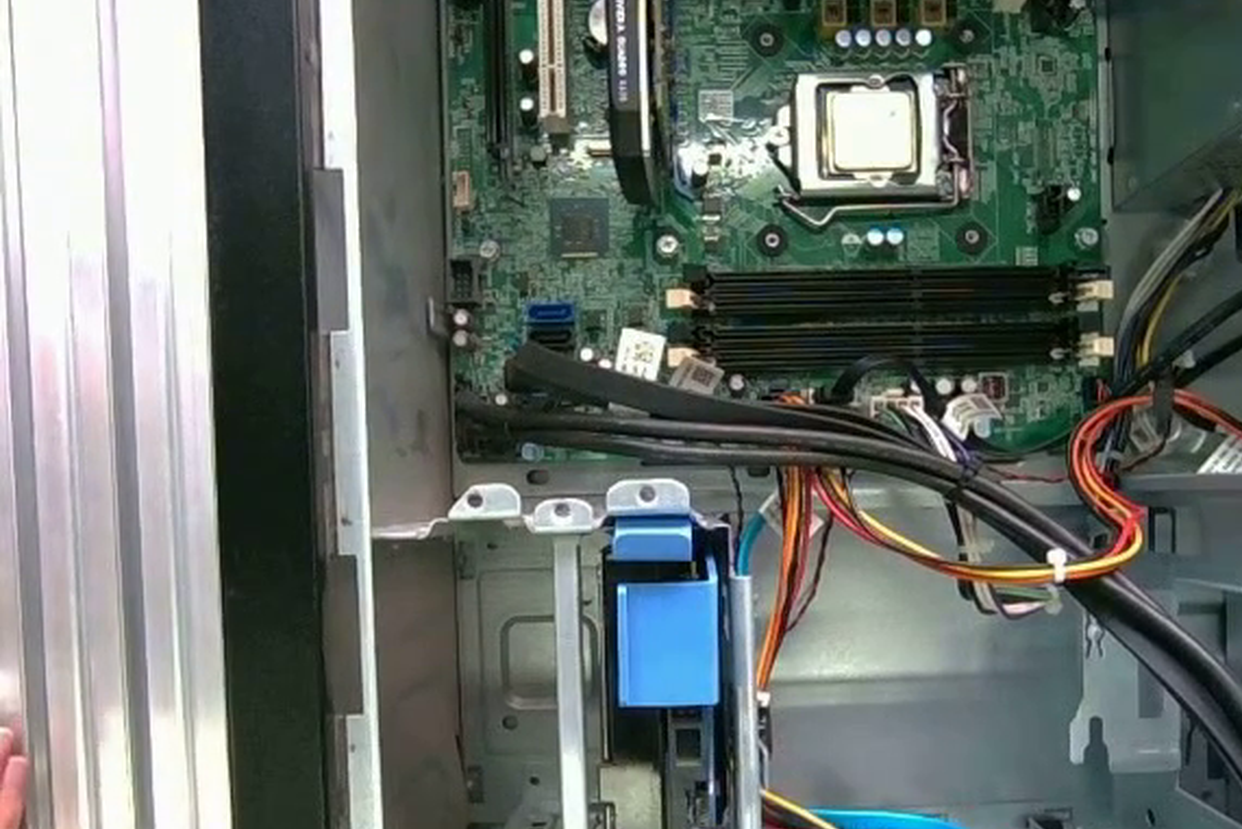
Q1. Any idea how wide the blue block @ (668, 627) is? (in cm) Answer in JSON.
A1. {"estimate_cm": 2.0}

